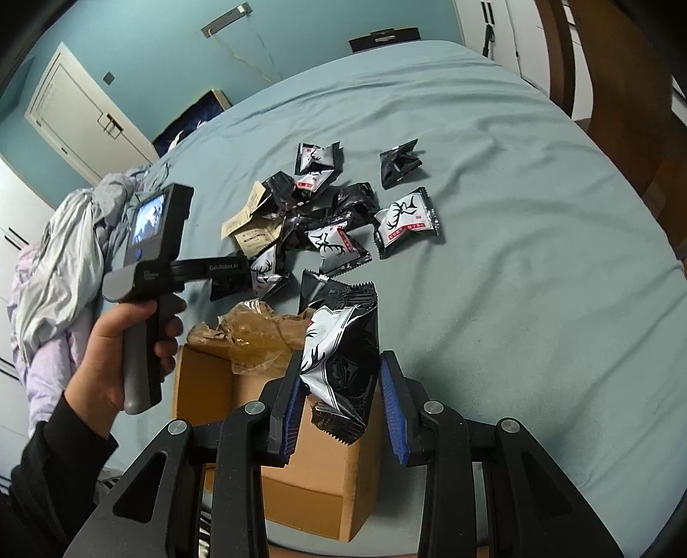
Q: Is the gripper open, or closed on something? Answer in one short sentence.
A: The gripper is closed on a black-and-white packet.
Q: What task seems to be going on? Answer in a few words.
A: Moving wrapped packets into a box
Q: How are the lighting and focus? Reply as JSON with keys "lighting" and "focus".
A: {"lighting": "moderate indoor light", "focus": "mostly clear"}
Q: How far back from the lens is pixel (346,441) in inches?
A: 4
